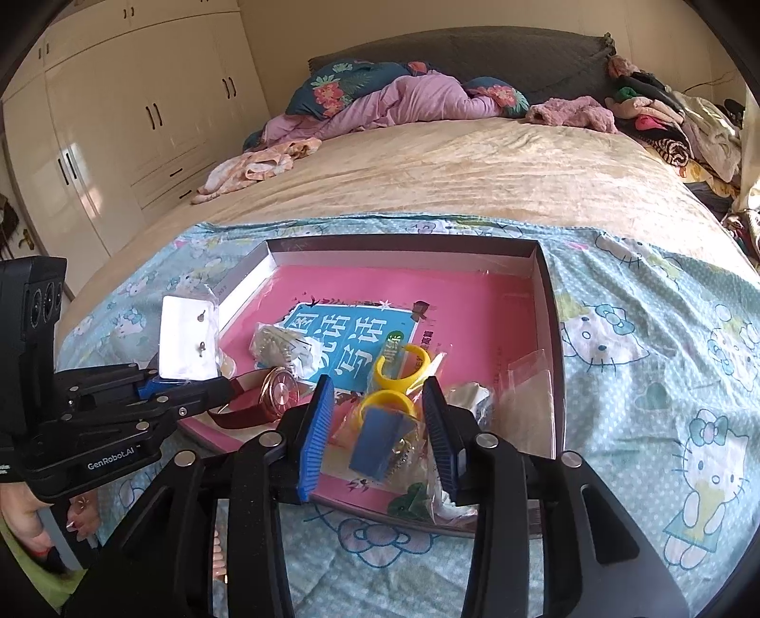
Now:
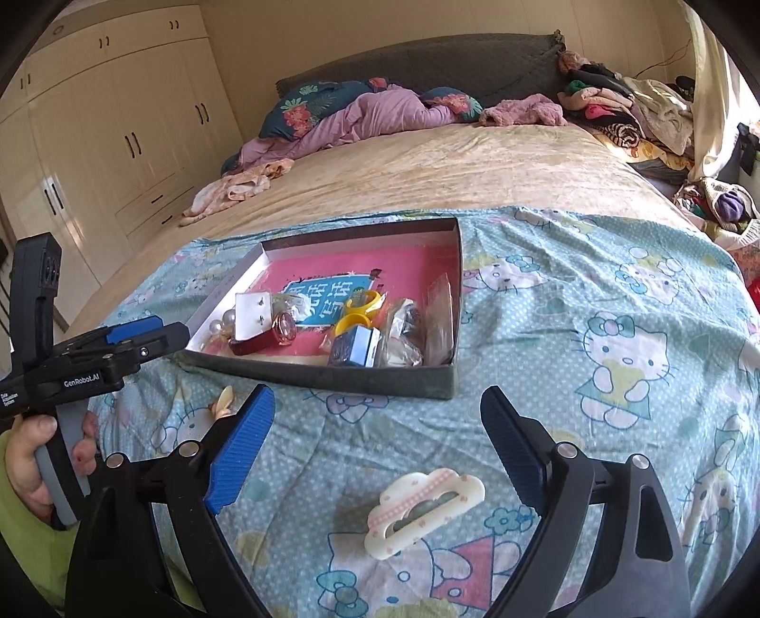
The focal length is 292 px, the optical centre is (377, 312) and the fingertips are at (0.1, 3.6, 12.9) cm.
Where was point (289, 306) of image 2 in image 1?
[289, 359]
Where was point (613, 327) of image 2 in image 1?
[711, 432]
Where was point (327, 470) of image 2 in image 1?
[335, 612]
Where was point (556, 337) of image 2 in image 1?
[658, 450]
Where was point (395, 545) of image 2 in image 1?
out of view
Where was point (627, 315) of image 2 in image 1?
[724, 415]
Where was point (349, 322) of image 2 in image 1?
[381, 404]
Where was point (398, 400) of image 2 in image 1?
[445, 541]
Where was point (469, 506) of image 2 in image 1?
out of view
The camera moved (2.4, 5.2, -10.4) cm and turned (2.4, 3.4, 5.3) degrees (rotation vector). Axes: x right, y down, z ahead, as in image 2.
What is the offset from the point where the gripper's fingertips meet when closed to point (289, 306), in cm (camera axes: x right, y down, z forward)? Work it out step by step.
Match in image 1: (289, 359)
Lens distortion: small
Without the rotation = (289, 359) rotated by (-2.4, -3.4, -5.3) degrees = (274, 382)
Disparity in y = 382 - 306 = 76 px
Pixels from centre = 382 - 312 = 70 px
Depth = (focal length * move down - pixels from centre * move ahead) / disparity = (292 * 5.2 - 70 * (-10.4)) / 76 = (1518.4 - (-728)) / 76 = 2246.4 / 76 = 29.6 cm
Right of the camera: about -9.2 cm
Down from the camera: about -0.6 cm
Offset = (right, down, depth) - fingertips = (-9.2, -0.6, 29.6) - (0.1, 3.6, 12.9) = (-9.3, -4.2, 16.7) cm
Would closing now pinch that exact spot? no
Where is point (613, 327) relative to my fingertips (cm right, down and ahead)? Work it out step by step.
Match in image 1: (711, 432)
Lens distortion: too large to triangulate
Depth by eye: about 19.4 cm
Right of the camera: about 20.8 cm
Down from the camera: about 1.3 cm
Offset = (right, down, depth) - fingertips = (20.8, 1.3, 19.4) - (0.1, 3.6, 12.9) = (20.7, -2.3, 6.5) cm
Would closing now pinch that exact spot? no
